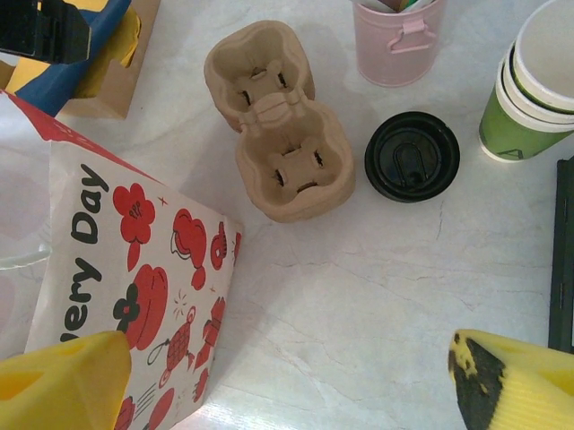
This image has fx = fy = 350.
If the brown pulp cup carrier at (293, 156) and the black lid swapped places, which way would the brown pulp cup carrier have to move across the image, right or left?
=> right
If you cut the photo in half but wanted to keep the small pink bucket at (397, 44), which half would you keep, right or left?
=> right
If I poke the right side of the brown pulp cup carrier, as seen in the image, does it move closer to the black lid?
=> no
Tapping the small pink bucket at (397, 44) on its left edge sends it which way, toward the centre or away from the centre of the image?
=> away from the centre
